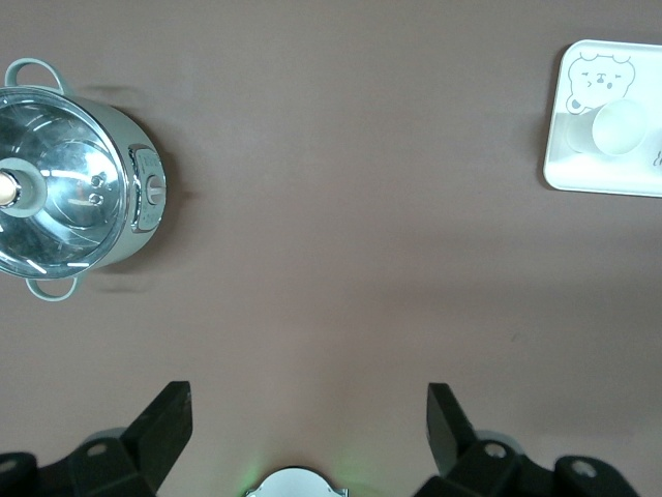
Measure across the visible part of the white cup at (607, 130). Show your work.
Real size ~ 7.1 cm
Opposite edges: (599, 107), (617, 154)
Apparent size = sqrt((617 - 599)**2 + (154 - 107)**2) = 50 px
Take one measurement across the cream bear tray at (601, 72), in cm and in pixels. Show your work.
Real size ~ 22.2 cm
Opposite edges: (602, 191), (613, 42)
Apparent size = sqrt((613 - 602)**2 + (191 - 42)**2) = 149 px
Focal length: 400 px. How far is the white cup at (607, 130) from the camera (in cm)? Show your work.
Depth = focal length * real size / apparent size = 400 * 7.1 / 50 = 56.8 cm
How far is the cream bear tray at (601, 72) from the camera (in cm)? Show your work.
Depth = focal length * real size / apparent size = 400 * 22.2 / 149 = 59.6 cm
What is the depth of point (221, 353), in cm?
69.0
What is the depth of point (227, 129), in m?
0.622
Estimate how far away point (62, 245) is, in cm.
57.3
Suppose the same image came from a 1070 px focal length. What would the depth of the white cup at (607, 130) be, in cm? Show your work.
Depth = focal length * real size / apparent size = 1070 * 7.1 / 50 = 151.9 cm
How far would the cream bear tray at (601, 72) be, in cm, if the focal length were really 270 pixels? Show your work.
Depth = focal length * real size / apparent size = 270 * 22.2 / 149 = 40.2 cm
